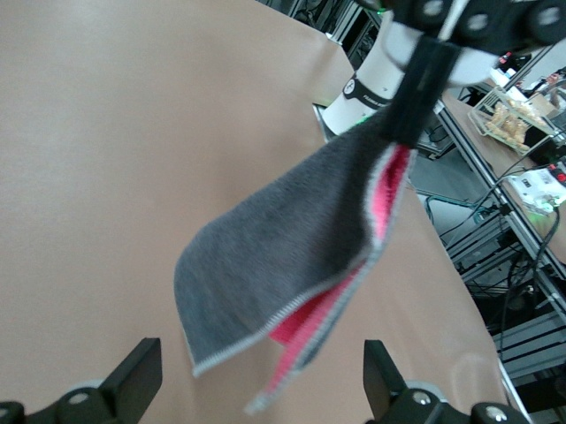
Along the gripper's own axes, the towel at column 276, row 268 is offset from the fingertips by 5 millimeters right, 30 millimeters up and 30 millimeters forward.
